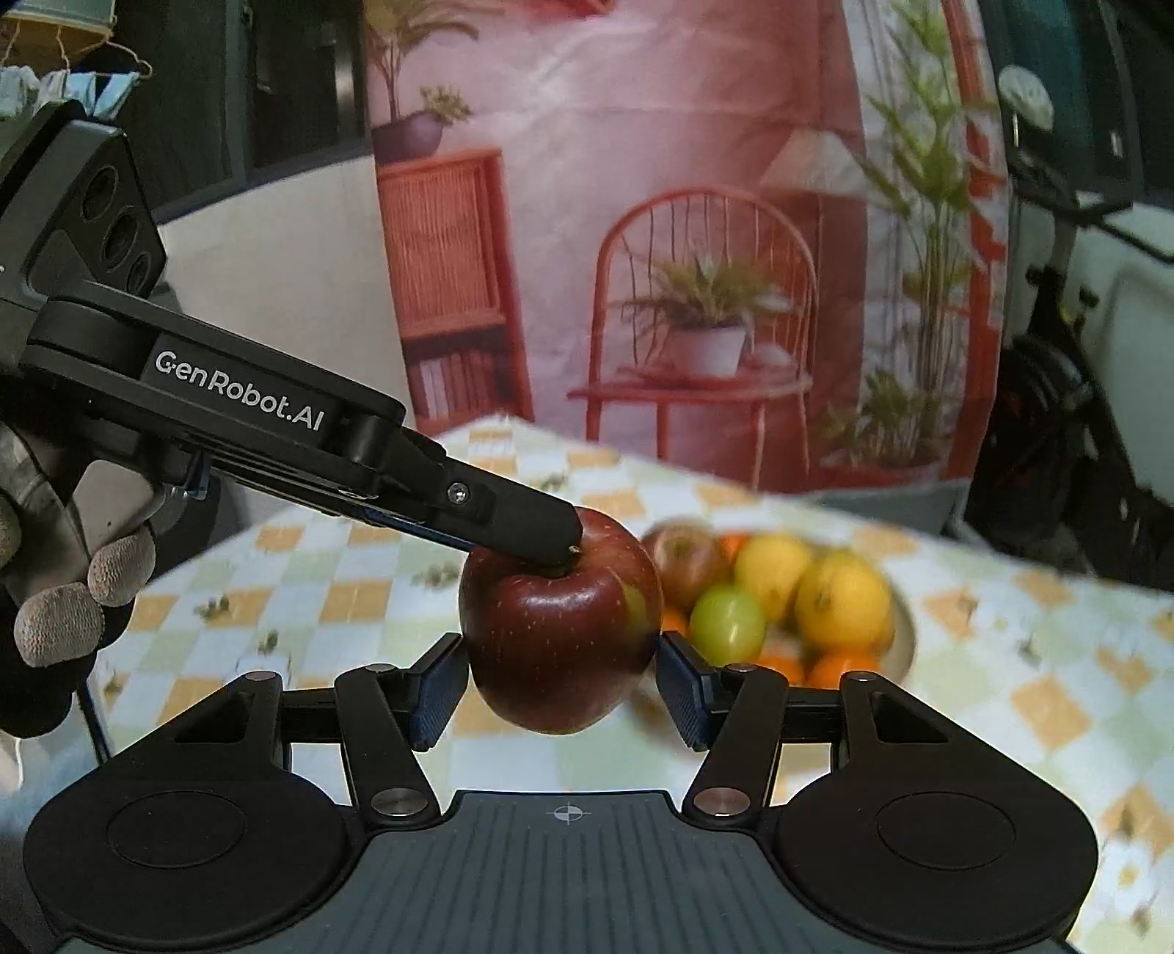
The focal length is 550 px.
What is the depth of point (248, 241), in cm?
103.1
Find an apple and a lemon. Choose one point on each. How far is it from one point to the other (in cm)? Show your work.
Apple: pixel (560, 647), depth ~ 11.9 cm
Lemon: pixel (841, 597), depth ~ 26.1 cm
Difference in the image plane ~ 14.8 cm
Depth difference = 26.1 - 11.9 = 14.2 cm
Distance = sqrt(difference in the image plane**2 + depth difference**2) = sqrt(14.8**2 + 14.2**2) = 20.5 cm
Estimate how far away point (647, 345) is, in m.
0.909
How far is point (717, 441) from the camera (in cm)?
100.2
